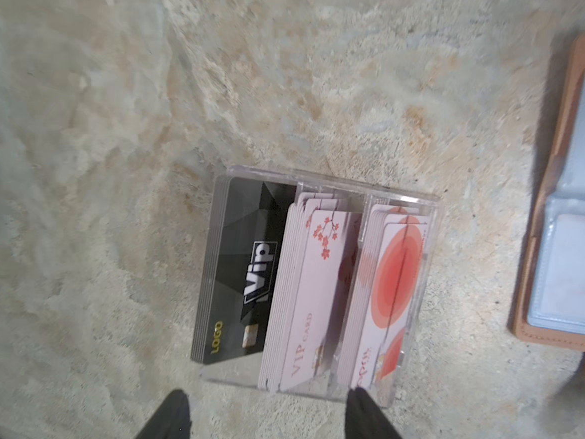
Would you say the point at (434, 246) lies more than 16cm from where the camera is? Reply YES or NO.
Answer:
YES
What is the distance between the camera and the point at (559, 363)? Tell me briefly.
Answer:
Relative to the camera, the point at (559, 363) sits at a depth of 21.2cm.
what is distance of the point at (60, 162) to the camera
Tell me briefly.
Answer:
The distance from the camera to the point at (60, 162) is 21.8cm.
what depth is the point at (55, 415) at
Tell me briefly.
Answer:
The point at (55, 415) has a depth from the camera of 24.4cm.
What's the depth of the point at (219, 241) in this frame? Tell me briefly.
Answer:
The point at (219, 241) appears at a camera distance of 14.5cm.
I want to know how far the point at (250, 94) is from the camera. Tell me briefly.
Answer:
Looking through the camera, the point at (250, 94) is about 20.1cm away.
